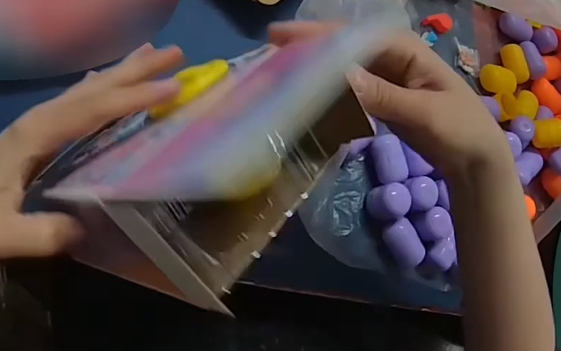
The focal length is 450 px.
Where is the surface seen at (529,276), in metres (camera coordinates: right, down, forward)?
(0.186, 0.062, 0.281)

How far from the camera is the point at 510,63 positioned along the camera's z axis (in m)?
0.475

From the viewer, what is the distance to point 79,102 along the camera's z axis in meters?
0.197

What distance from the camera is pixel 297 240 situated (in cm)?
39.8

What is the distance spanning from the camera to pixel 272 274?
39.8cm

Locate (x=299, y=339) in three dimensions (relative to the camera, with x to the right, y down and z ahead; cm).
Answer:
(2.5, 17.1, 45.2)

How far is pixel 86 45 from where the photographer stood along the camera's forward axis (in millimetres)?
365

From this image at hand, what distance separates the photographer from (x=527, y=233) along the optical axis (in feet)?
0.919

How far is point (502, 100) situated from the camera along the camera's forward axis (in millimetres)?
456

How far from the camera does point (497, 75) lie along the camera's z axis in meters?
0.458

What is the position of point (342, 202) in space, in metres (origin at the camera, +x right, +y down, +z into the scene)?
(0.060, 0.024, 0.418)

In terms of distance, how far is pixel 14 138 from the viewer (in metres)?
0.194
